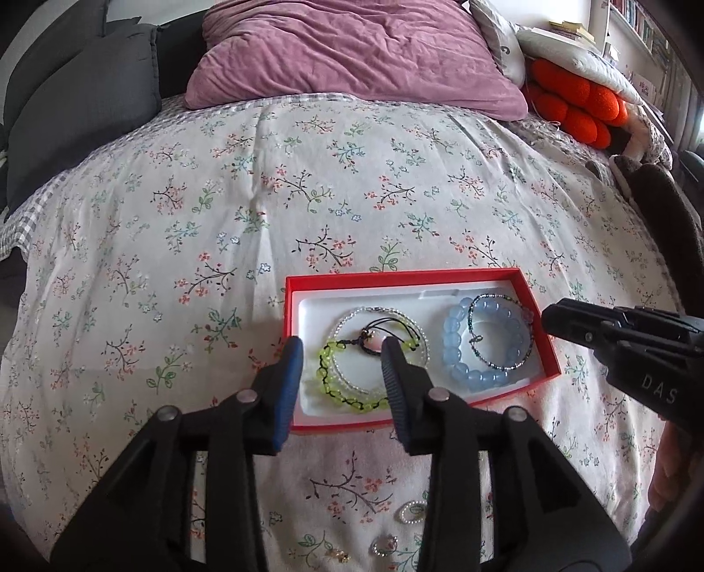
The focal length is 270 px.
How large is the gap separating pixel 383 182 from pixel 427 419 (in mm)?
274

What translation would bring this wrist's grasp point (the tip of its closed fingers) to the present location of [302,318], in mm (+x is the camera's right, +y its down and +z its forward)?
(-23, -9, 37)

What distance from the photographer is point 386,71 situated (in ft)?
1.410

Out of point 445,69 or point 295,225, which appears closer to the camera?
point 295,225

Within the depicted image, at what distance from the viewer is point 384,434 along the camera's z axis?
160 millimetres

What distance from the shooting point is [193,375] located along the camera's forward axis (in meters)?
0.170

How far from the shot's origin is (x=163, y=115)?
1.500ft

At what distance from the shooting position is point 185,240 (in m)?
0.245

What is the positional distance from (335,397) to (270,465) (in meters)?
0.070

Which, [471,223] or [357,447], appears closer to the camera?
[357,447]

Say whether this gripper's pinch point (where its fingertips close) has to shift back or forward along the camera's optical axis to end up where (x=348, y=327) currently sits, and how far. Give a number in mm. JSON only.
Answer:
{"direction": "forward", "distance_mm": 38}

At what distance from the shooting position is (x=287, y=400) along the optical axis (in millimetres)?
80

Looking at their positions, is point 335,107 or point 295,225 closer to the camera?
point 295,225

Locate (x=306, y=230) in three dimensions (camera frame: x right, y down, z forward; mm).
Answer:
(-32, -44, 256)

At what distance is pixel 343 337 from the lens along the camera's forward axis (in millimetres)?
165

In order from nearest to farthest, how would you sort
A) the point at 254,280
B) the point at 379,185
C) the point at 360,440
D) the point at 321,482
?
the point at 321,482 → the point at 360,440 → the point at 254,280 → the point at 379,185

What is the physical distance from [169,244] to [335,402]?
227 millimetres

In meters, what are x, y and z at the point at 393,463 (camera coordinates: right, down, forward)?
(0.036, 0.124, 0.146)

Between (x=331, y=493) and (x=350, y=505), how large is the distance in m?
0.016

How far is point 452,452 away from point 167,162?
411 millimetres

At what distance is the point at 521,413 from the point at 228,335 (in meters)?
0.195

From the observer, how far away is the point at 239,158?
0.291 m

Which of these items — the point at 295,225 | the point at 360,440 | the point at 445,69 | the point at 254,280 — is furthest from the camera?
the point at 445,69

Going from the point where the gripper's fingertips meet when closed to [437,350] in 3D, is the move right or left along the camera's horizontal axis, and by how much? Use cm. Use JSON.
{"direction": "right", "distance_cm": 6.4}

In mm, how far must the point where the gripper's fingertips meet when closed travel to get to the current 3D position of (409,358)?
56

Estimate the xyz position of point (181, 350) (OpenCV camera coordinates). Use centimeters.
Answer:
(-12.5, 5.8, 18.2)

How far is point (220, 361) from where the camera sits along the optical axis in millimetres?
180
